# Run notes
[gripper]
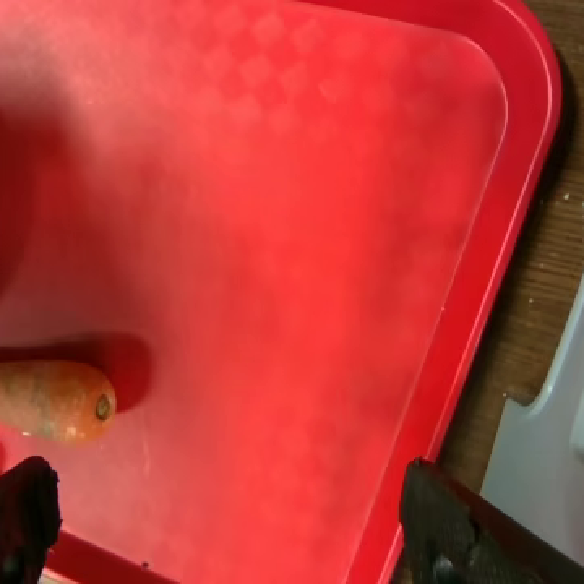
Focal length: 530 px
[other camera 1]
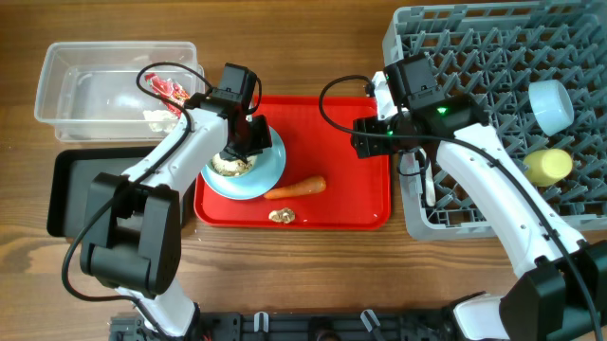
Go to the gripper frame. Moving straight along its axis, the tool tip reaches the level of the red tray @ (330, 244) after 14.1 cm.
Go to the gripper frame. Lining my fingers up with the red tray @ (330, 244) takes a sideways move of 4.3 cm to the right.
